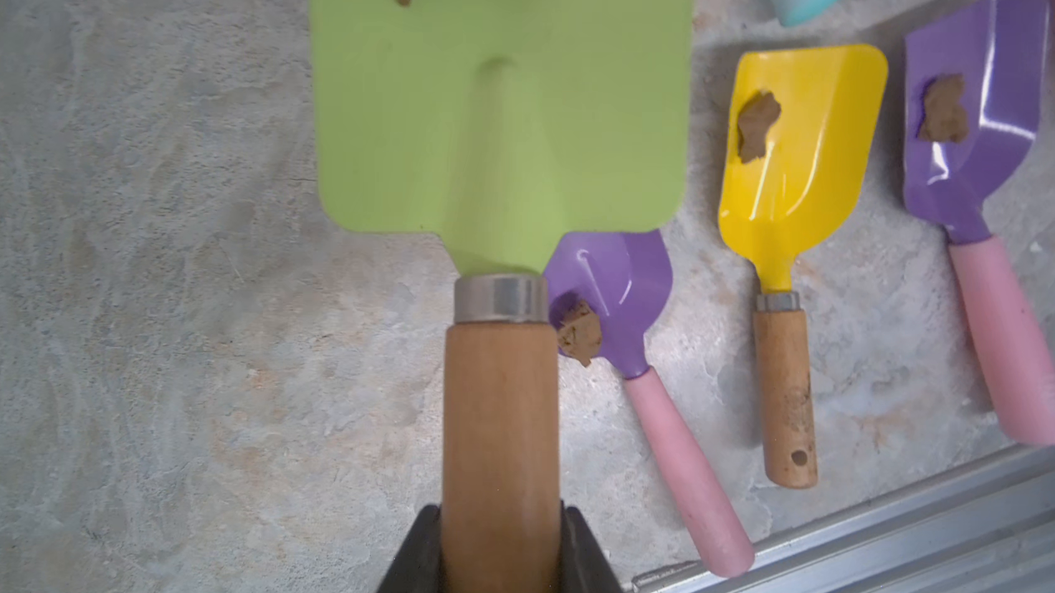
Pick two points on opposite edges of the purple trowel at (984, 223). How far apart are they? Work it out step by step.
Real span ≈ 19.1 cm
Edges: (969, 6), (998, 418)
Span in pixels = √((998 - 969)² + (418 - 6)²) = 413 px
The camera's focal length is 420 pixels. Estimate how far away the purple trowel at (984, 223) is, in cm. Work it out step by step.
Depth = focal length × real span / span in pixels = 420 × 19.1 / 413 = 19.4 cm
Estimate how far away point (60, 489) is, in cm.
21.0
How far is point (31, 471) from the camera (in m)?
0.21
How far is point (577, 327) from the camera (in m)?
0.20
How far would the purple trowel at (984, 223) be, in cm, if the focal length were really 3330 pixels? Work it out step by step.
Depth = focal length × real span / span in pixels = 3330 × 19.1 / 413 = 154.0 cm
